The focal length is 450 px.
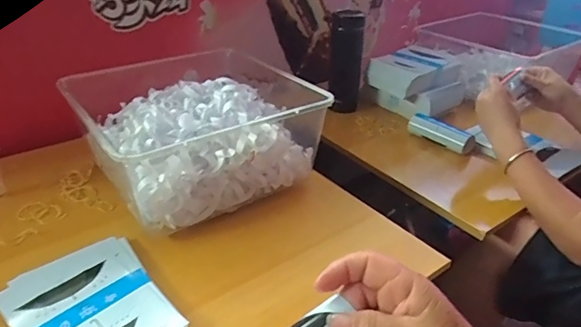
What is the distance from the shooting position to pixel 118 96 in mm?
701

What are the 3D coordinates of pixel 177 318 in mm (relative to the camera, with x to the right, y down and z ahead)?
(-114, 156, 451)

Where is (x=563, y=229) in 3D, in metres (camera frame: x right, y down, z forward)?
(0.399, 0.097, 0.654)

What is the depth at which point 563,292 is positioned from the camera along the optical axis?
0.658 metres

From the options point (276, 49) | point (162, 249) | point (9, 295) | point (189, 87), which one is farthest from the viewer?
point (276, 49)

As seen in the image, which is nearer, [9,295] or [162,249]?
[9,295]

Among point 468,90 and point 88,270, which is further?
point 468,90

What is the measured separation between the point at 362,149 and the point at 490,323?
60.3cm

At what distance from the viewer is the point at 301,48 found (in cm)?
106.2

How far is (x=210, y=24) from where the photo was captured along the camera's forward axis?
88.9 centimetres

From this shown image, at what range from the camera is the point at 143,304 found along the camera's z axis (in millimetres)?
467

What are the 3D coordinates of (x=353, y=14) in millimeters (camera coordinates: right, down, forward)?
(126, -297, 896)

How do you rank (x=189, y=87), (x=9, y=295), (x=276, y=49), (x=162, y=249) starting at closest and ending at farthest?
(x=9, y=295), (x=162, y=249), (x=189, y=87), (x=276, y=49)

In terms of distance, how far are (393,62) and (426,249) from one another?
524 mm

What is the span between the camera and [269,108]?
65.9cm

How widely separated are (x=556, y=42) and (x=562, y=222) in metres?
1.049

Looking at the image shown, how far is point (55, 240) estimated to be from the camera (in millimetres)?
573

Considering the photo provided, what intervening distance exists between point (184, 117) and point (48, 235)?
23.4cm

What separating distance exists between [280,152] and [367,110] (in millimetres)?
453

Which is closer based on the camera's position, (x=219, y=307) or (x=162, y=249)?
(x=219, y=307)

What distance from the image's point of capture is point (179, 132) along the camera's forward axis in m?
0.558

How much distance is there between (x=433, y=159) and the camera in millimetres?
903

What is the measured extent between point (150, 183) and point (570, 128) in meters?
0.840
